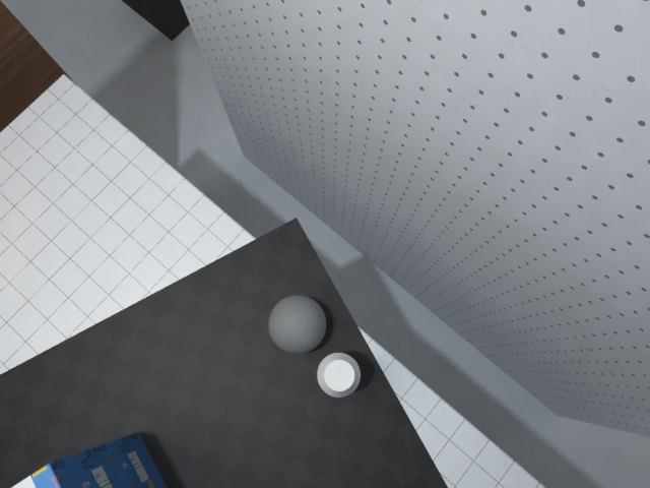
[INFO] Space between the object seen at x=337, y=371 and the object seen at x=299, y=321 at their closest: 0.6 inches
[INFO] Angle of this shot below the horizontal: 77 degrees
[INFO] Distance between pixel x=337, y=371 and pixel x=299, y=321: 3.1 inches
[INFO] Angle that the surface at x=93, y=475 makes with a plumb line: 0 degrees
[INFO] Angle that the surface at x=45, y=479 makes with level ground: 0 degrees
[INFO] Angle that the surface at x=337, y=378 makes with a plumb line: 90 degrees
